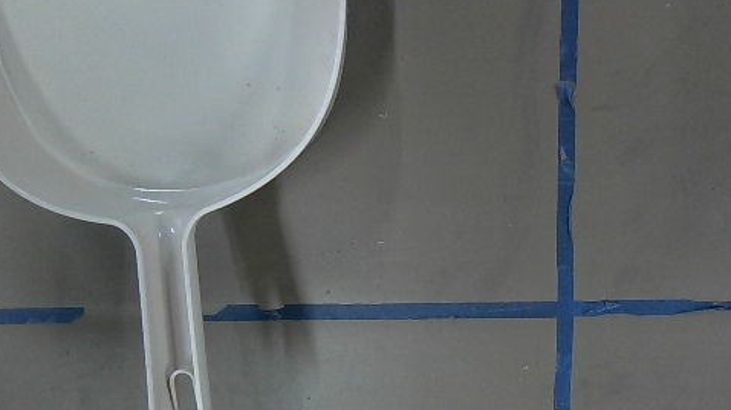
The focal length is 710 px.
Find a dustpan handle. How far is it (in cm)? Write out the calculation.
Position in the image: (178, 380)
Opposite edges: (144, 342), (202, 337)
Size in the image = √((202 - 144)² + (342 - 337)²) = 58 px
Actual size ≈ 3.1 cm
Distance = focal length · actual size / size in the image = 710 · 3.1 / 58 = 37.9 cm
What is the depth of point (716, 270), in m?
0.434
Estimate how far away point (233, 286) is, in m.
0.444
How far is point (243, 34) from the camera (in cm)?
41.5
